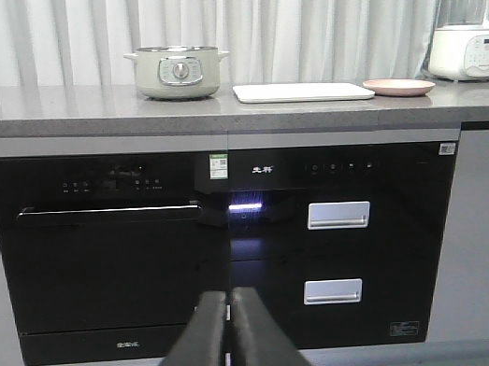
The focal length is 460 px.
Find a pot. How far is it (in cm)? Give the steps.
Position in the image: (170, 72)
Endpoints: (136, 72), (219, 72)
Span in pixels = 219 − 136 = 83 px
Real span ≈ 23.4 cm
Depth = focal length × real span / span in pixels = 460 × 23.4 / 83 = 129.7 cm
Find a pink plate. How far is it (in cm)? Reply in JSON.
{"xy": [390, 88], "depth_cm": 128.3}
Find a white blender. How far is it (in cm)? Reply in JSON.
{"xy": [469, 41], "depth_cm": 149.6}
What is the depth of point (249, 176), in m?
1.177
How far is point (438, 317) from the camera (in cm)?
138.6
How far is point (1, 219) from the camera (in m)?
1.154
